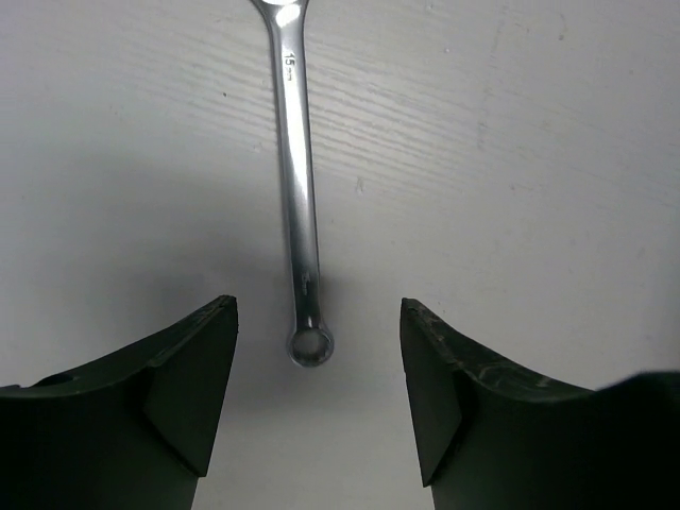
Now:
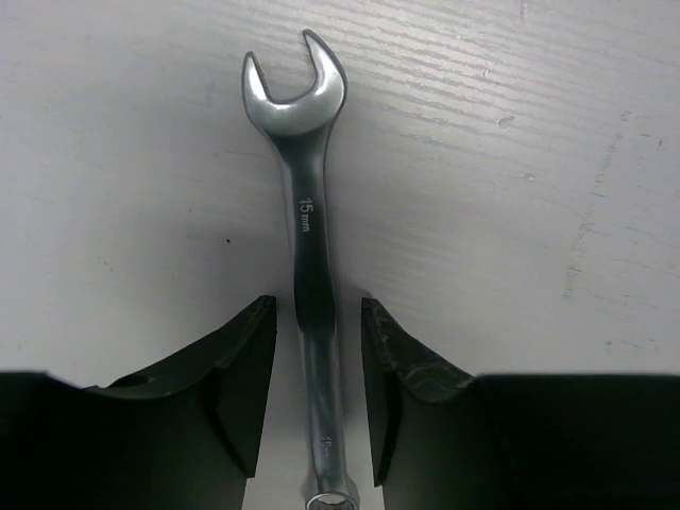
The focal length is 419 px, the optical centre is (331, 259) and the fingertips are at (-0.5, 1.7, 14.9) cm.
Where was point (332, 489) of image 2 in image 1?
[311, 325]
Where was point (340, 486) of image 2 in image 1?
[316, 320]
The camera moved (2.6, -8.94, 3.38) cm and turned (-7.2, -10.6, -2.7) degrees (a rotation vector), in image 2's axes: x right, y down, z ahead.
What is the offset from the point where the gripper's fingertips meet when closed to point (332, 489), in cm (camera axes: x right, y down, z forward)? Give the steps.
Match in image 1: (311, 325)
Lens distortion: small
Corrected for the turn = (311, 325) rotated by (7.2, 10.6, 2.7) degrees = (387, 273)
Disparity in y = 273 - 489 = -216 px
Pixels from centre = 273 - 259 = 14 px
Depth = (focal length * move down - pixels from centre * move ahead) / disparity = (419 * (-8.94) - 14 * 3.38) / (-216) = (-3745.86 - 47.32) / (-216) = -3793.18 / (-216) = 17.6 cm
Right of the camera = (x - centre x) * depth / focal length = (332 - 331) * 17.6 / 419 = 0.0 cm
Down from the camera = (y - centre y) * depth / focal length = (489 - 259) * 17.6 / 419 = 9.7 cm
Offset = (right, down, depth) - fingertips = (0.0, 9.7, 17.6) - (-0.5, 1.7, 14.9) = (0.5, 8.0, 2.7) cm
Between the fingers? no
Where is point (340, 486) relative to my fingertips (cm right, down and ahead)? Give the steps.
Match in image 1: (316, 320)
Lens distortion: small
Corrected for the turn = (316, 320) rotated by (7.2, 10.6, 2.7) degrees = (392, 268)
Disparity in y = 268 - 486 = -218 px
Pixels from centre = 268 - 259 = 9 px
Depth = (focal length * move down - pixels from centre * move ahead) / disparity = (419 * (-8.94) - 9 * 3.38) / (-218) = (-3745.86 - 30.42) / (-218) = -3776.28 / (-218) = 17.3 cm
Right of the camera = (x - centre x) * depth / focal length = (340 - 331) * 17.3 / 419 = 0.4 cm
Down from the camera = (y - centre y) * depth / focal length = (486 - 259) * 17.3 / 419 = 9.4 cm
Offset = (right, down, depth) - fingertips = (0.4, 9.4, 17.3) - (-0.5, 1.7, 14.9) = (0.9, 7.7, 2.4) cm
Between the fingers? no
